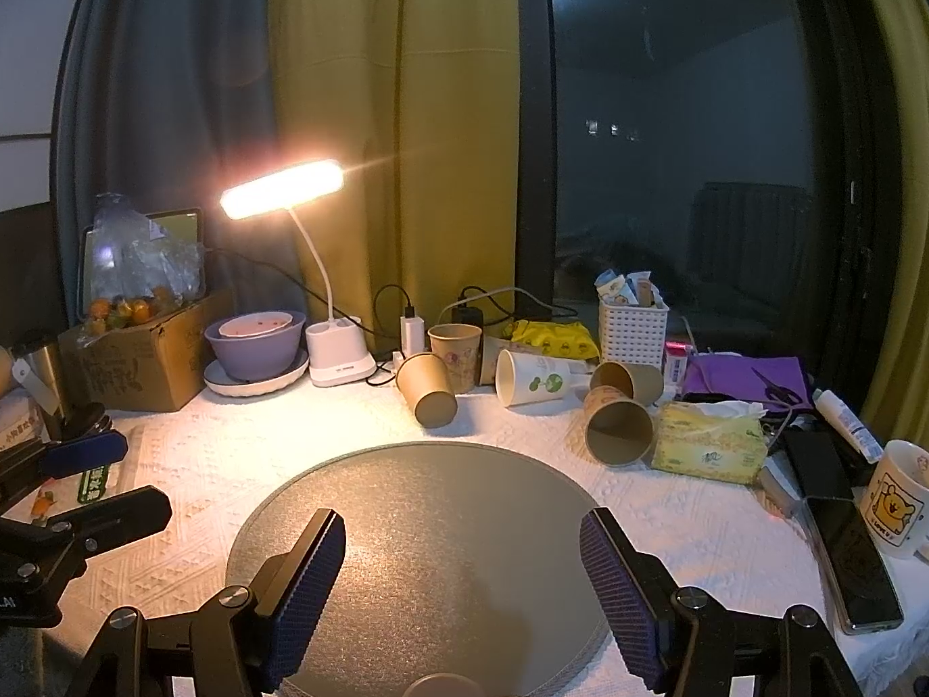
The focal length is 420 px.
**Sweeping sideways from the photo's centre, which direction gets you to the edge without ever passing the purple bowl seen at (248, 359), left or right?**
Right.

**Rotating the image by a half turn, which half holds the white basket seen at (631, 331), left or right?**
Left.

